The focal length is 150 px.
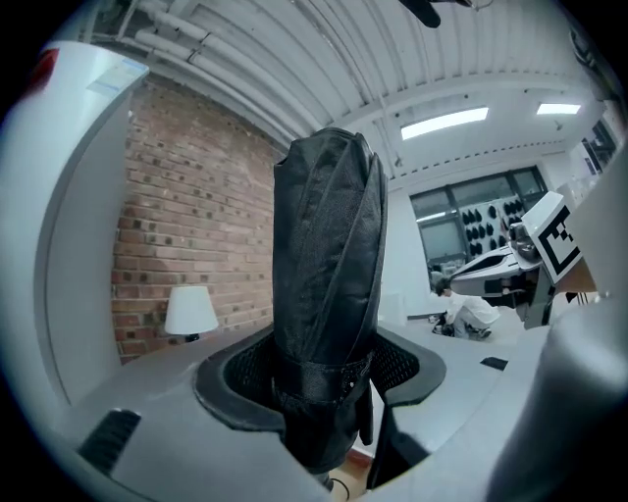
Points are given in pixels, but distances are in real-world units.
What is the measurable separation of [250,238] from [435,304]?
3.10m

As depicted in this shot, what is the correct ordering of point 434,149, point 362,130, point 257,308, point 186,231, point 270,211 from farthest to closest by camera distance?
point 434,149
point 362,130
point 270,211
point 257,308
point 186,231

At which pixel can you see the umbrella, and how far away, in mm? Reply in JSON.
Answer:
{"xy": [328, 304], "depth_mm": 72}

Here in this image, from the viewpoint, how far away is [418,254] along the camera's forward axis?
2.47 metres

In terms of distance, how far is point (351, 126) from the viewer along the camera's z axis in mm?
1365

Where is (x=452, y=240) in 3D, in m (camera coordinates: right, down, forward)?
(2.649, -0.198, 2.317)

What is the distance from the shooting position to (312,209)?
7.3cm

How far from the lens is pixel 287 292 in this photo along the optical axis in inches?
3.07

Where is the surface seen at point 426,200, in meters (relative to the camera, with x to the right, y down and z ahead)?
(2.256, -1.049, 2.599)

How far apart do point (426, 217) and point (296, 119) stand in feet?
9.42

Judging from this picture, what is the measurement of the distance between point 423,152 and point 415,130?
1.17m

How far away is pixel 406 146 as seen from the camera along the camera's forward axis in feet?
6.20

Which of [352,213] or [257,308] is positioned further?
[257,308]

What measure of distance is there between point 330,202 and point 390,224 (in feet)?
9.98

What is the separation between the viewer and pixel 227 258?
76.2 cm

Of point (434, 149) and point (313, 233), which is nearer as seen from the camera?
point (313, 233)

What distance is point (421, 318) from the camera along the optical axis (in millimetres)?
2280

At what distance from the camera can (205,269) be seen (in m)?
0.65
